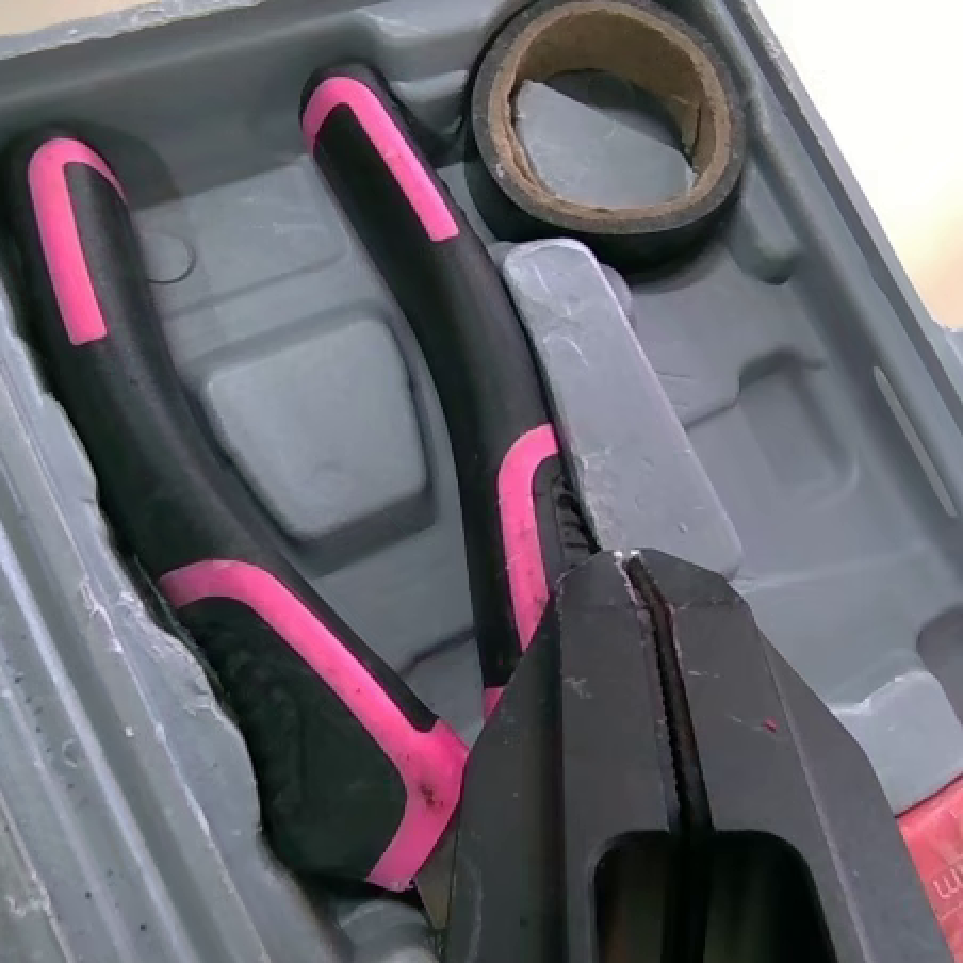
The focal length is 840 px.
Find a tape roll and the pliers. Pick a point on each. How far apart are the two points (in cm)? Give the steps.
Tape roll: pixel (631, 41), depth ≈ 12.4 cm
Pliers: pixel (356, 765), depth ≈ 9.0 cm
Difference across the image ≈ 10.4 cm
Depth difference = 12.4 - 9.0 = 3.4 cm
Straight-line distance = √(difference across the image² + depth difference²) = √(10.4² + 3.4²) = 10.9 cm
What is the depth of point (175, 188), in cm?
11.0
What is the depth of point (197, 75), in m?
0.106
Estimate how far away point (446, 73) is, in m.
0.118
